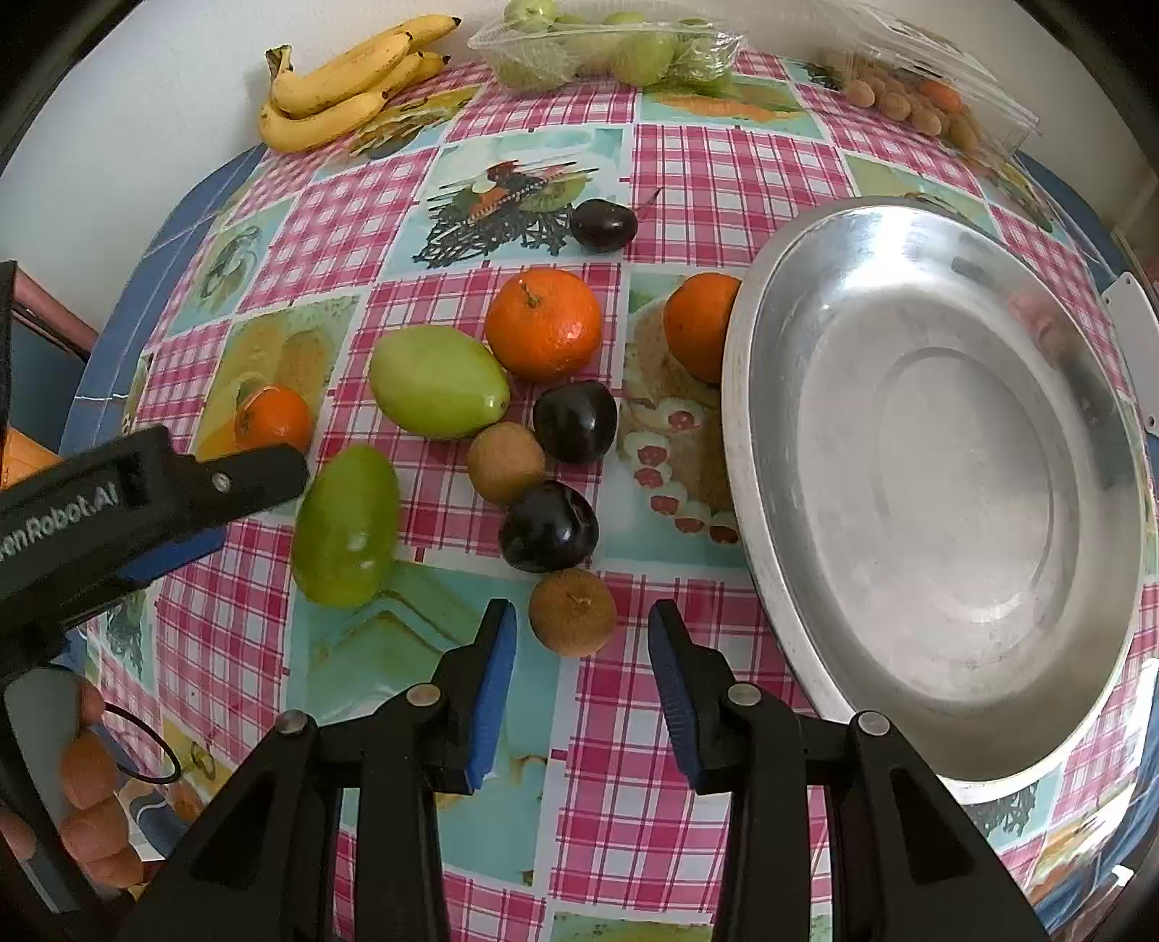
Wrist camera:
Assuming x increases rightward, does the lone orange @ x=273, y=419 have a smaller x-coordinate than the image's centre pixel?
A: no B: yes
B
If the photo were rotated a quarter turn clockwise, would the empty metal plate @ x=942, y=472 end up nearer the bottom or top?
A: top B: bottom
B
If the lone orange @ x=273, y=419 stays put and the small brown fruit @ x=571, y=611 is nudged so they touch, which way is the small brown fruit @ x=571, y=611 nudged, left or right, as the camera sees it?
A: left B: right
A
